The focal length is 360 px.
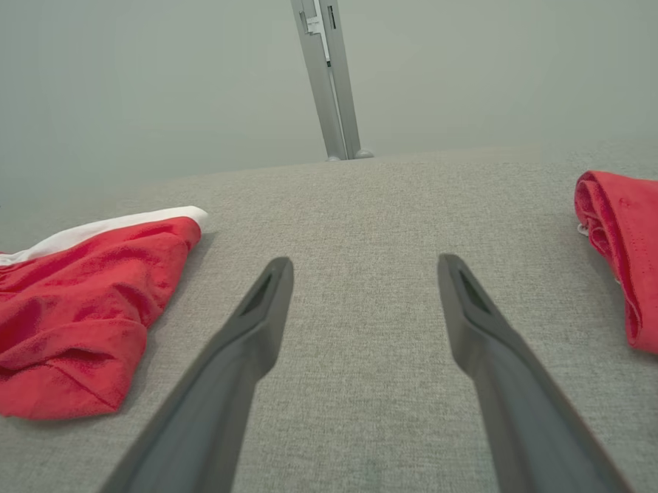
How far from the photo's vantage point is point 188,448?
6.0 centimetres

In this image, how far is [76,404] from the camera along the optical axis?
20.1 cm

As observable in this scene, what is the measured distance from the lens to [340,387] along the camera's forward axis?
0.189 metres

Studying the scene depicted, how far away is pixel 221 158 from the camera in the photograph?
2.671 feet

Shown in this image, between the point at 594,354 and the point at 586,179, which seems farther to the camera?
the point at 586,179

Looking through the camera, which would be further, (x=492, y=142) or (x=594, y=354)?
(x=492, y=142)

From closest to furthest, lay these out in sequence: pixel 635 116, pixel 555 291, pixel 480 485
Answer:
pixel 480 485 → pixel 555 291 → pixel 635 116

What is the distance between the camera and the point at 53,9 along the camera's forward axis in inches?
26.80

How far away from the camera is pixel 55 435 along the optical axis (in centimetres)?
20.6

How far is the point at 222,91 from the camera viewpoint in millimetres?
722

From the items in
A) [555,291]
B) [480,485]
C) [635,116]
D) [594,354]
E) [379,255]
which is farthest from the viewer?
[635,116]

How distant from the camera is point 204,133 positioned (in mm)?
787

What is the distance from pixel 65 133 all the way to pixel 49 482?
0.897 m

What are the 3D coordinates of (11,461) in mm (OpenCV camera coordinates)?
(-172, 117, 201)

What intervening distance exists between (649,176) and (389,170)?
0.747 ft

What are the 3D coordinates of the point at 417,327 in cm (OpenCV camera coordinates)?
(5.1, 4.6, 20.6)

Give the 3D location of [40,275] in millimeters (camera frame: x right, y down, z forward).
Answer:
(-196, 20, 257)

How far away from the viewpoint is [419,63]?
630 millimetres

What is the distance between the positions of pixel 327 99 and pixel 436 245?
1.746 feet

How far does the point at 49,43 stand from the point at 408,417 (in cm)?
94.4

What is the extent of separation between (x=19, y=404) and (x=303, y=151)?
2.120 feet

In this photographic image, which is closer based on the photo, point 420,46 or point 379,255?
point 379,255

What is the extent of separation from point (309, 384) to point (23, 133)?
1043 mm
